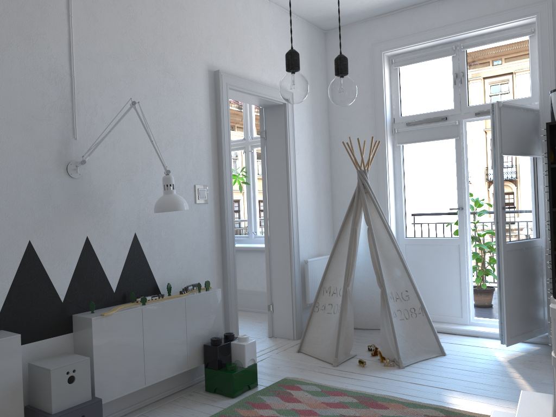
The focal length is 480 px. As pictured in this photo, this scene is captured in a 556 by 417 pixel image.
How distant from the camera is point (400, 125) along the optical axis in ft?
14.9

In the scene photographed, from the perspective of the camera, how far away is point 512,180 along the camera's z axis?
11.9 ft

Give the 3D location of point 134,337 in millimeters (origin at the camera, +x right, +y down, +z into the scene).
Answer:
(-793, 690, 2659)

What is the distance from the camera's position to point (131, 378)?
2.63 metres

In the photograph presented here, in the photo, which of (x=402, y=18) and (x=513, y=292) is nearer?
(x=513, y=292)

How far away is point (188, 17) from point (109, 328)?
212 cm

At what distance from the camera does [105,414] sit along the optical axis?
2662mm

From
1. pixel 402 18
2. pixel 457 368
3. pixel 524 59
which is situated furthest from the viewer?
pixel 402 18

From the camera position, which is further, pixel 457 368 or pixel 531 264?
pixel 531 264

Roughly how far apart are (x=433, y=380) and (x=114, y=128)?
250 centimetres

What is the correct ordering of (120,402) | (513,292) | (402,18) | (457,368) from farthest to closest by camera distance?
(402,18)
(513,292)
(457,368)
(120,402)

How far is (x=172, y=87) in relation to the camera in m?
3.18

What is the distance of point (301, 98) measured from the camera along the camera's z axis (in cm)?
117

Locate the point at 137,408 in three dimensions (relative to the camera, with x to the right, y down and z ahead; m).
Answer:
(-0.82, 1.15, 2.82)

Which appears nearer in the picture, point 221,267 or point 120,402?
point 120,402

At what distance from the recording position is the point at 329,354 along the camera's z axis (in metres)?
3.59

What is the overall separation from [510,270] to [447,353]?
778mm

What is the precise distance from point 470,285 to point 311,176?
173cm

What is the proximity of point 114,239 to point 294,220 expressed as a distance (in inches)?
70.6

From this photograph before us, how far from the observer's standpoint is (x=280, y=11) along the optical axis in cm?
422

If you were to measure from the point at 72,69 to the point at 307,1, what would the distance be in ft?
7.59

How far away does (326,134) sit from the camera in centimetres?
481

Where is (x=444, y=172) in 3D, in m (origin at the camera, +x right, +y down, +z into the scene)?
(1.50, -0.36, 4.33)
